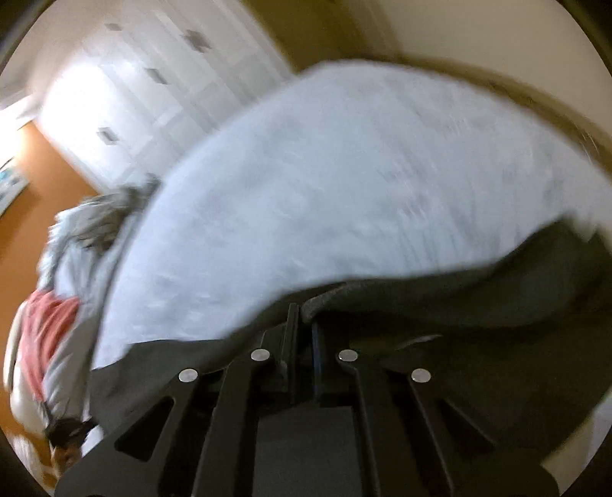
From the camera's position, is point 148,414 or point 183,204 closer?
point 148,414

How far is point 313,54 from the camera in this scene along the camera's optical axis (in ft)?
8.401

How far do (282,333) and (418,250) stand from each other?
0.167 m

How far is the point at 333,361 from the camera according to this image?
0.081m

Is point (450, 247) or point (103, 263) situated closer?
point (450, 247)

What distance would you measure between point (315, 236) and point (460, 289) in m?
0.184

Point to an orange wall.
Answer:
(41, 183)

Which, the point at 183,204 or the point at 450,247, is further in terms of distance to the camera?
the point at 183,204

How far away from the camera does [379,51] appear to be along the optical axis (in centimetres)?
222.8

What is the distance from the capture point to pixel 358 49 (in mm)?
2512

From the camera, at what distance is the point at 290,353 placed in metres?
0.084

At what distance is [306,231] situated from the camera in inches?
12.21

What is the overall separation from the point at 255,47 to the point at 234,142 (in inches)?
49.44

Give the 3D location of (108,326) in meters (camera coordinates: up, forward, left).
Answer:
(-0.269, 0.568, 0.672)

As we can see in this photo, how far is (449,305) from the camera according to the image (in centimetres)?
15.7

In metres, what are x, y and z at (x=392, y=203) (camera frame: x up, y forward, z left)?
(0.053, 0.264, -0.104)

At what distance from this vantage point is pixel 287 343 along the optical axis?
0.294 ft

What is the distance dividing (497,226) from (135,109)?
2.569 metres
